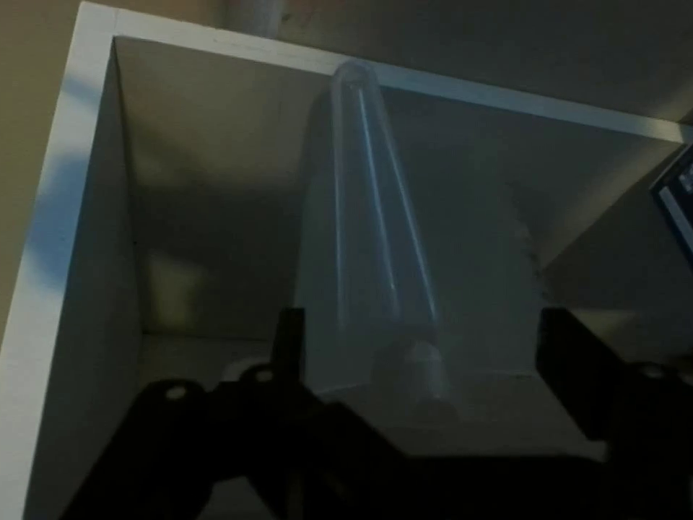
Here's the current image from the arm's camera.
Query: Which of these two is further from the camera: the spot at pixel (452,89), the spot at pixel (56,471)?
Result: the spot at pixel (452,89)
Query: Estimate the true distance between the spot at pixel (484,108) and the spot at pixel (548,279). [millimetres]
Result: 232 mm
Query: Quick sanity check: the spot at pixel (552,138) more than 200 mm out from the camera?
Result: yes
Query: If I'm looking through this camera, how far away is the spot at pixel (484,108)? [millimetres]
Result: 241 mm
